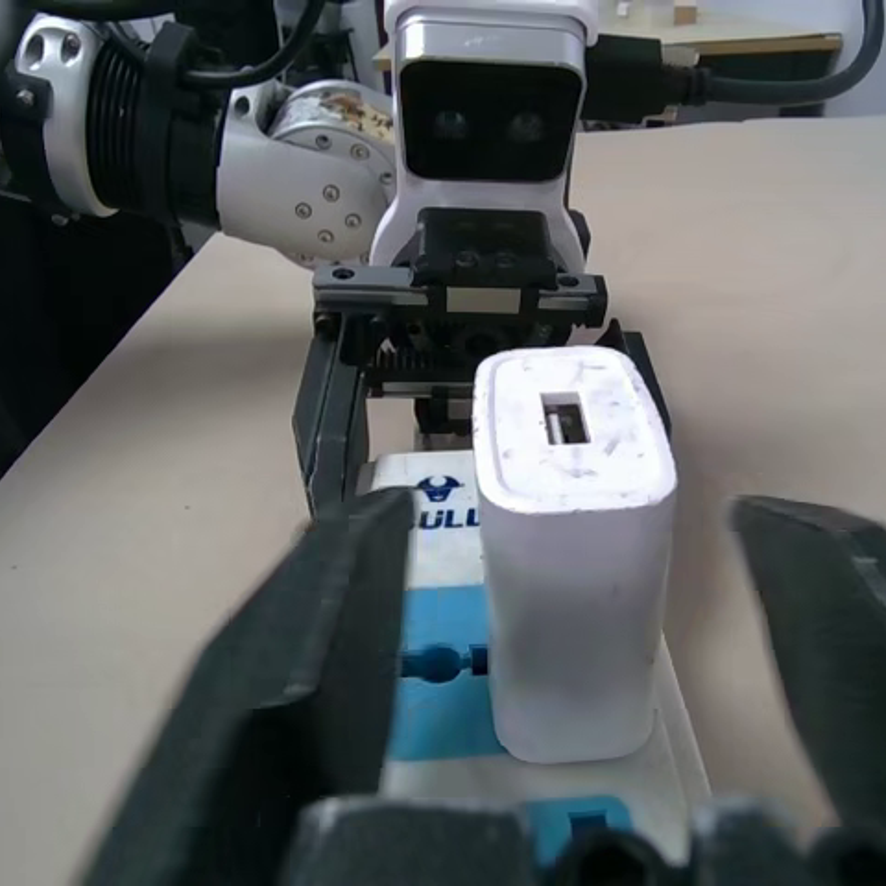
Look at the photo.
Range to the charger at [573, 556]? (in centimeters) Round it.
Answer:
9 cm
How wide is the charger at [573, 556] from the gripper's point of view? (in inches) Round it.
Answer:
1 in
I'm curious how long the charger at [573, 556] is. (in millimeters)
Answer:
62 mm
